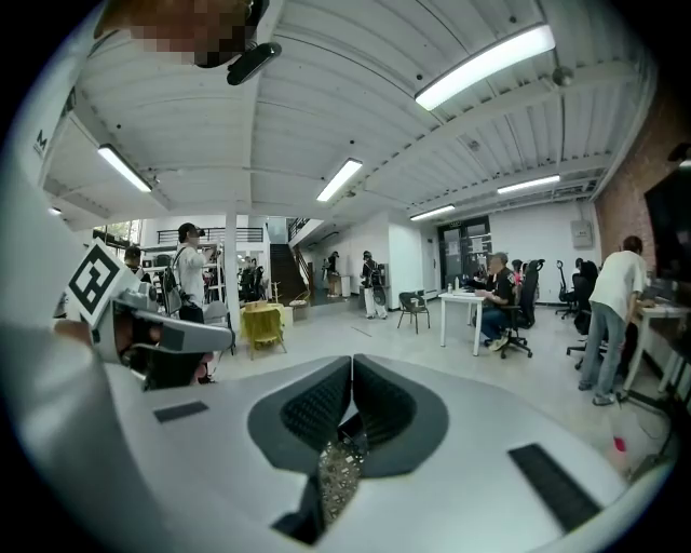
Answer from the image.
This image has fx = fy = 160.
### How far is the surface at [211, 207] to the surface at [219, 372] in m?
~3.38 m

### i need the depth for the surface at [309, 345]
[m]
~2.55 m

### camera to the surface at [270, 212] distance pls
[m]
~3.59 m

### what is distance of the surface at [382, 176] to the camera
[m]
~2.54 m

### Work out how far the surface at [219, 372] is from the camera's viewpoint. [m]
~1.56 m

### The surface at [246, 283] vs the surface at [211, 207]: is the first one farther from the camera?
yes

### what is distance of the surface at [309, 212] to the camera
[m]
~4.06 m

